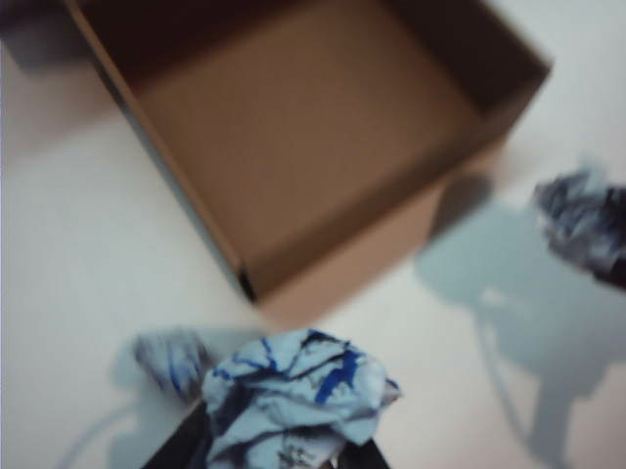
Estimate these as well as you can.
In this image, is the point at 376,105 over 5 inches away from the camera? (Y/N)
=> Y
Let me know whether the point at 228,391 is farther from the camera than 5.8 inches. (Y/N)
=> N
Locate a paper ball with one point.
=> 293,401
